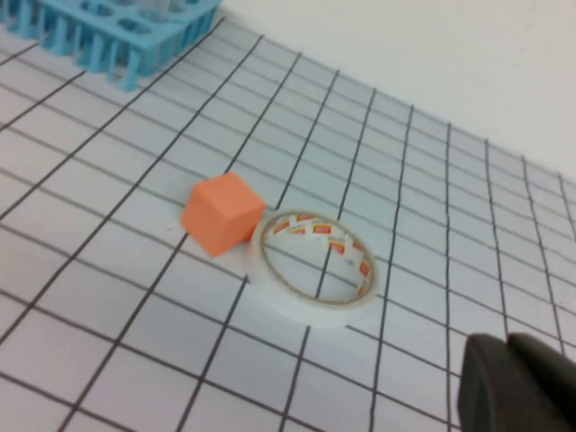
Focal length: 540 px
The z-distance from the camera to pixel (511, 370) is 0.095 metres.
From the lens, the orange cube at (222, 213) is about 0.331 metres away.
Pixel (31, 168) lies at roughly 0.350 metres from the camera.
